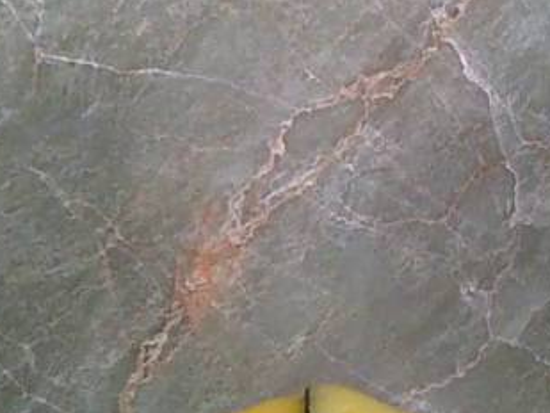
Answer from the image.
From the camera's viewpoint, is the spot at (6, 294) closer in than the spot at (408, 301)? True or false?
Answer:
true
Guess how far the spot at (13, 218) is from the lens.
Answer:
about 0.112 meters
which one closer to camera, the spot at (485, 396) or the spot at (276, 27)?
Answer:
the spot at (276, 27)
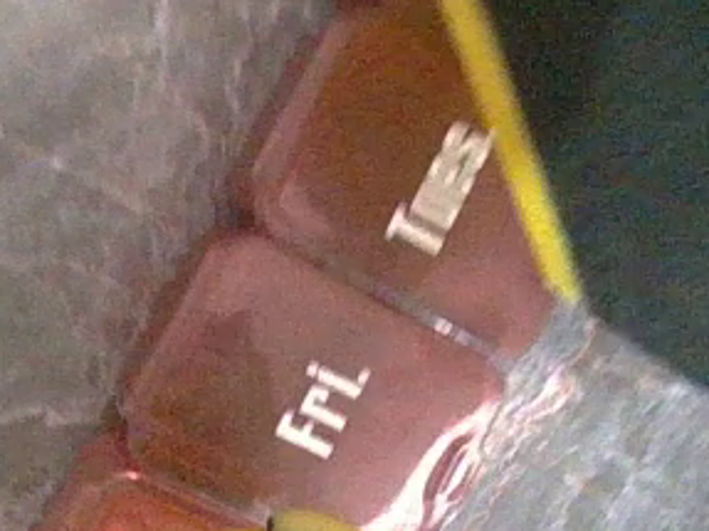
From the camera's viewpoint, is the spot at (559, 465) closer in than the spot at (433, 191)? True or false?
Answer:
false
Guess how far the spot at (398, 191) is from the lens.
Answer:
about 0.107 meters
which one closer to camera, the spot at (386, 505) or the spot at (626, 507)?
Answer:
the spot at (386, 505)
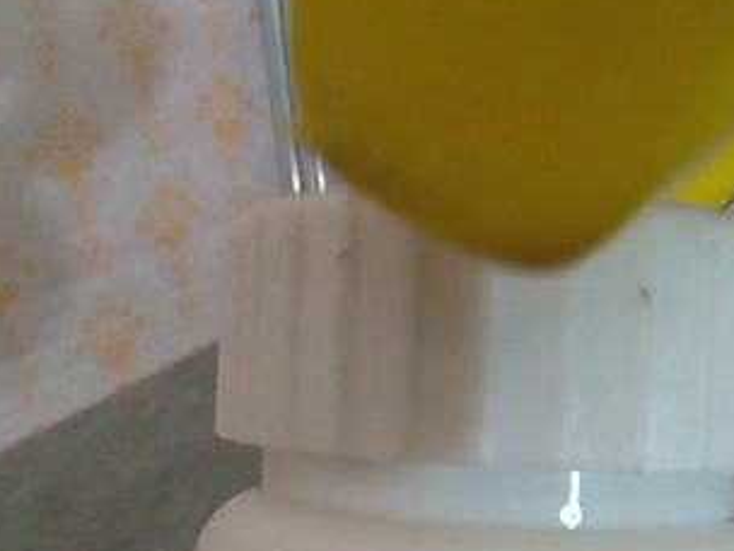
From the camera's viewpoint, is the spot at (612, 187) closer in than the spot at (68, 537)? True or false?
Answer:
true
Guess how far the spot at (254, 22) is from the lens.
Answer:
about 0.756 meters
which one closer to camera, the spot at (201, 3) or the spot at (609, 424)?
Answer:
the spot at (609, 424)
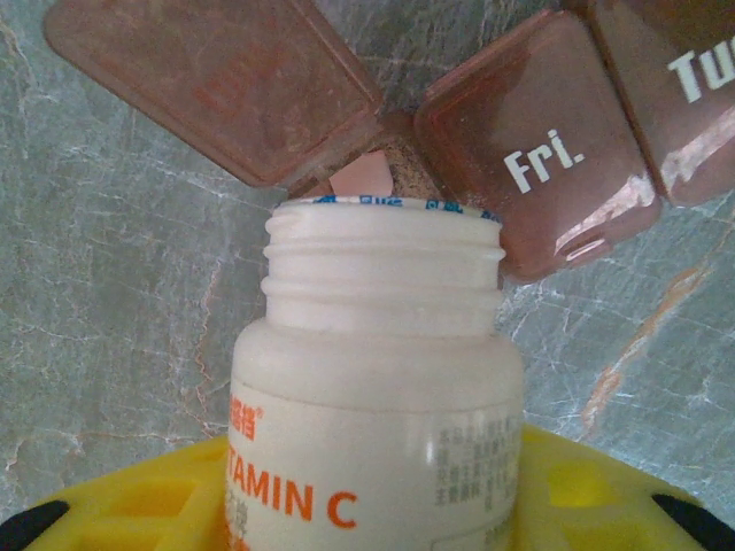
From the camera's viewpoint, is the spot at (402, 118) closer in than the spot at (629, 302)? True or false?
Answer:
true
Guess how far the spot at (488, 111) is from the lens.
Answer:
about 0.070 meters
which one closer to camera, the spot at (192, 522) or the spot at (147, 198)?
Answer:
the spot at (192, 522)
